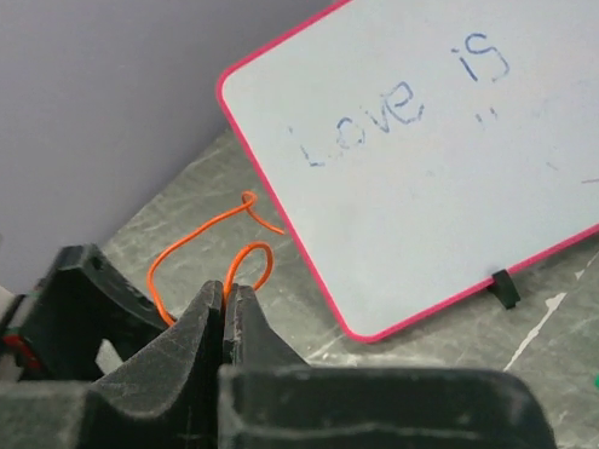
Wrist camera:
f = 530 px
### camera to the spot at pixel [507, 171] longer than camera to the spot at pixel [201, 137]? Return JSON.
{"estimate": false}

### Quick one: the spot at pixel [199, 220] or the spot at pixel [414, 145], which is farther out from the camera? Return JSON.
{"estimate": "spot at pixel [199, 220]"}

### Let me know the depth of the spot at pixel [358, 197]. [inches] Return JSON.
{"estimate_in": 19.9}

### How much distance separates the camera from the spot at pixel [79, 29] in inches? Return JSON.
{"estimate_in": 23.5}

